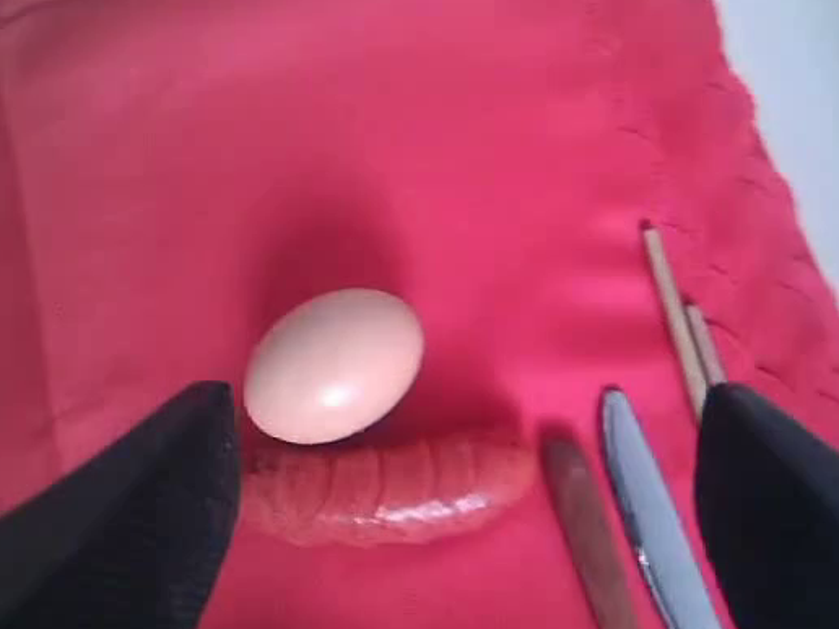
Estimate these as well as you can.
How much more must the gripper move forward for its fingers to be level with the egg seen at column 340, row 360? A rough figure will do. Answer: Something like 11 centimeters.
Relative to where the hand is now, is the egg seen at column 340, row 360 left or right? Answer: For the egg seen at column 340, row 360, it's left.
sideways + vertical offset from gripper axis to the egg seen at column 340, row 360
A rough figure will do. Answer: Move 4 centimeters to the left and 5 centimeters down.
